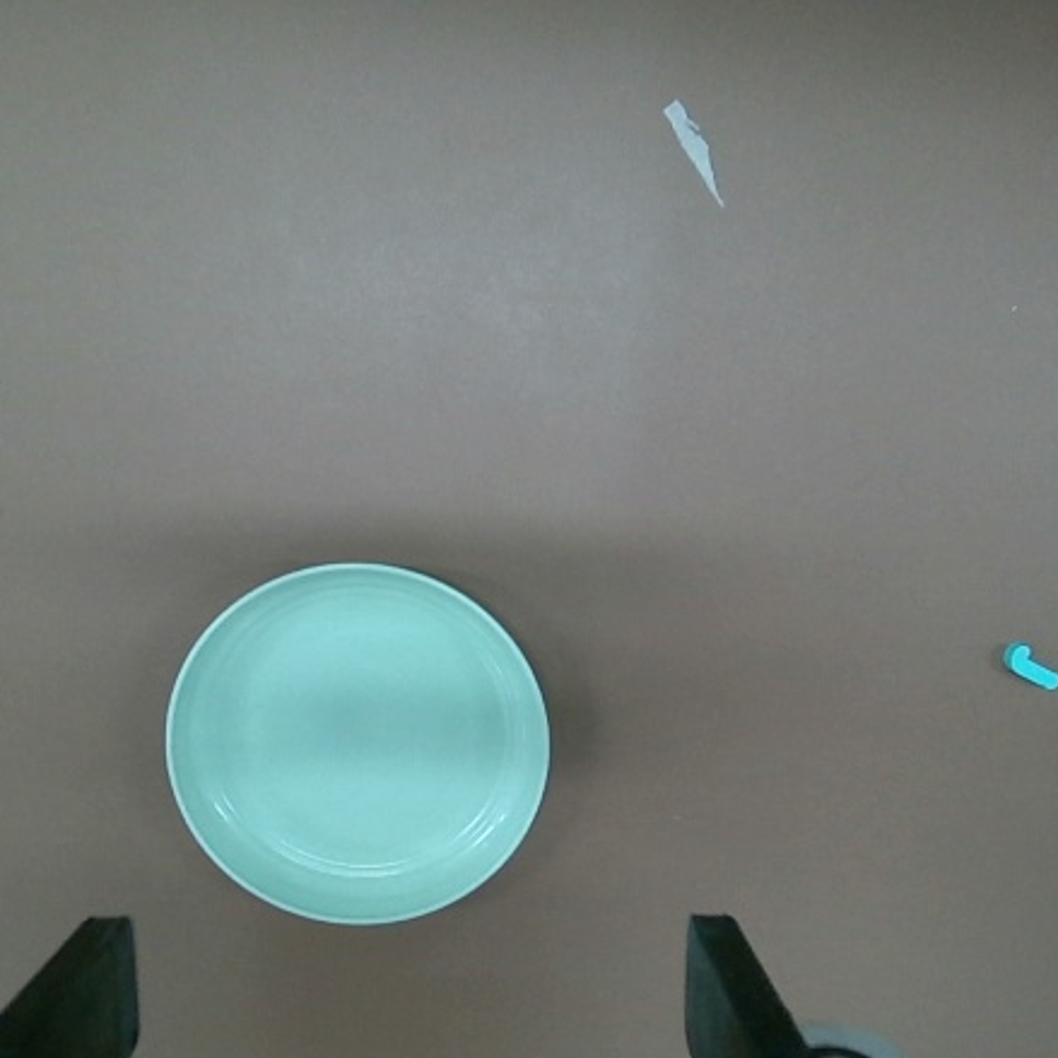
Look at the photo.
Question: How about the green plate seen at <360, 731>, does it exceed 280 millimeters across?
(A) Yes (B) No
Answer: (B)

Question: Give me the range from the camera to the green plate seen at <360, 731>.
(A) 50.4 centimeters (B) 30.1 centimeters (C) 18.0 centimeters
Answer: (A)

